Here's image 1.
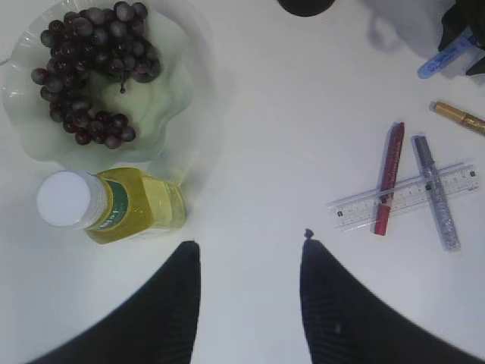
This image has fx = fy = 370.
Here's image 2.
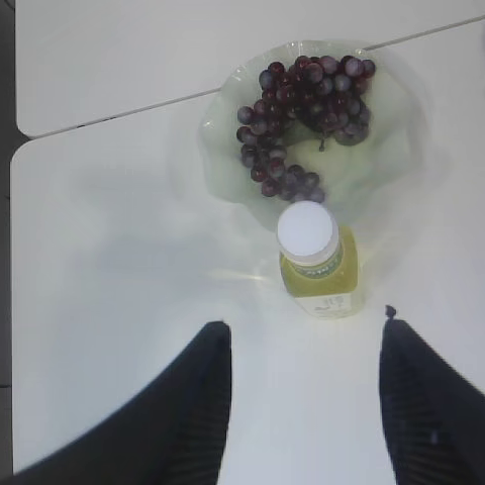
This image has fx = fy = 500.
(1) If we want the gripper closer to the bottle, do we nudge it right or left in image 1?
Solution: left
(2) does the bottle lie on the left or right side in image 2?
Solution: right
